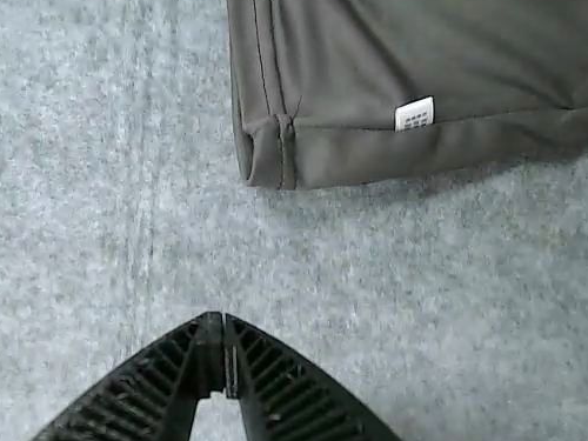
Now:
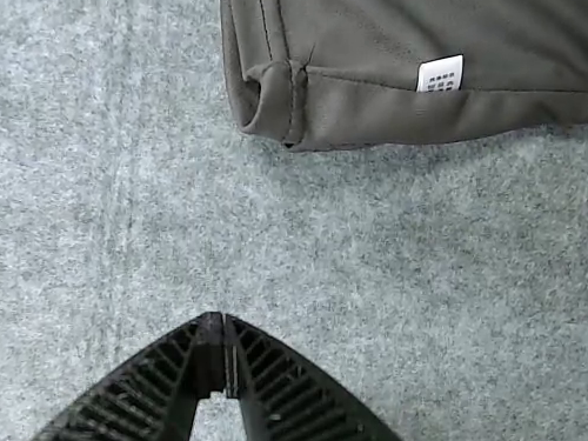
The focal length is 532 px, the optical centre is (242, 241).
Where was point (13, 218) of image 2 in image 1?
[46, 246]
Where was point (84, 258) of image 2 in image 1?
[110, 281]
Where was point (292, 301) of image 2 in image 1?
[297, 320]
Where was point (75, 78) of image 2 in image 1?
[100, 120]
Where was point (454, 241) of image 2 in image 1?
[441, 267]
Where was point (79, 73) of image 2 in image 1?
[103, 115]
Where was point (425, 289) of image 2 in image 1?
[415, 309]
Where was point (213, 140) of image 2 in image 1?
[226, 177]
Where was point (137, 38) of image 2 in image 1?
[156, 83]
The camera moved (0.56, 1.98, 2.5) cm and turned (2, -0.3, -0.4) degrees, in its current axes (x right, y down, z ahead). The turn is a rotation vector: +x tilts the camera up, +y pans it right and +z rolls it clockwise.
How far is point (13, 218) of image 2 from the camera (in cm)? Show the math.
Match in image 1: (46, 246)
Lens distortion: small
Without the rotation = (46, 246) rotated by (-2, 0.3, 0.4) degrees = (49, 263)
Disparity in y = 263 − 218 = 45 px
Pixels from centre = 263 − 241 = 22 px
Depth = (focal length × move down − pixels from centre × move ahead) / disparity = (532 × 1.98 − 22 × 2.5) / 45 = (1053.36 − 55) / 45 = 998.36 / 45 = 22.2 cm
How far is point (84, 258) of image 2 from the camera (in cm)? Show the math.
Match in image 1: (110, 281)
Lens distortion: small
Without the rotation = (110, 281) rotated by (-2, 0.3, 0.4) degrees = (112, 299)
Disparity in y = 299 − 258 = 41 px
Pixels from centre = 299 − 241 = 58 px
Depth = (focal length × move down − pixels from centre × move ahead) / disparity = (532 × 1.98 − 58 × 2.5) / 41 = (1053.36 − 145) / 41 = 908.36 / 41 = 22.2 cm
